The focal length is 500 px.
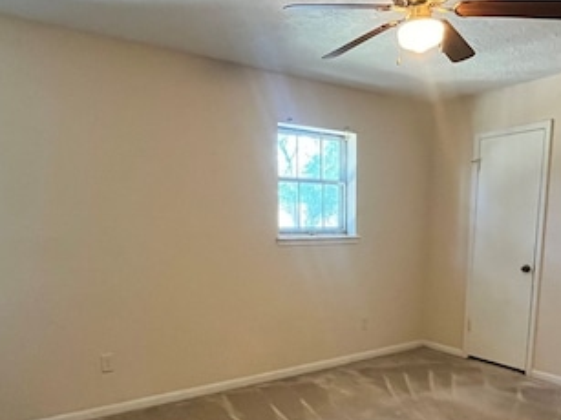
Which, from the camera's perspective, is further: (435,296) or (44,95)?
(435,296)

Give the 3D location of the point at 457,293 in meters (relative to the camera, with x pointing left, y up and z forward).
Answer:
(-1.71, -0.81, 4.58)

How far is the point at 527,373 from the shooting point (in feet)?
12.6

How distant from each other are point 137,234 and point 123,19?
1261mm

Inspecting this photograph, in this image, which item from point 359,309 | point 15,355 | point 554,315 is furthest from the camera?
point 359,309

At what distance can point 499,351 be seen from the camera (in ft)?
13.5

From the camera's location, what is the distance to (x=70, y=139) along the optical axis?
3295mm

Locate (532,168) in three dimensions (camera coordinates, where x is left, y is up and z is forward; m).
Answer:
(-2.06, 0.32, 3.98)

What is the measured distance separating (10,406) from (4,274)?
0.79m

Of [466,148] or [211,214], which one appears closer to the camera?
[211,214]

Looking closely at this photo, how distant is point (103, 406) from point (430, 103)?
12.6 ft

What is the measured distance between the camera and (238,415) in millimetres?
3223

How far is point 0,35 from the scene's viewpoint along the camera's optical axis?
316 centimetres

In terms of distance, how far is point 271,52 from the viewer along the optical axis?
3.61m

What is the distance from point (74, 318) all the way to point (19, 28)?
1683 millimetres

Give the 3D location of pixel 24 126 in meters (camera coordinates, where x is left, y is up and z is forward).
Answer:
(1.43, 0.43, 3.18)

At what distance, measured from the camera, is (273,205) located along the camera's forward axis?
401 cm

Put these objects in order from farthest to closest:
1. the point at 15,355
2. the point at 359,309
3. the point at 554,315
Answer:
the point at 359,309, the point at 554,315, the point at 15,355

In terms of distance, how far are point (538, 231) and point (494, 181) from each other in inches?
24.5

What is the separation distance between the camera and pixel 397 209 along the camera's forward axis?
4724 millimetres

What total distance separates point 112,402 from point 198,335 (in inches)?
28.7

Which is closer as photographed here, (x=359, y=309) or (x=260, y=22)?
(x=260, y=22)

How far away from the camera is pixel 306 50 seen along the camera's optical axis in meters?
3.55
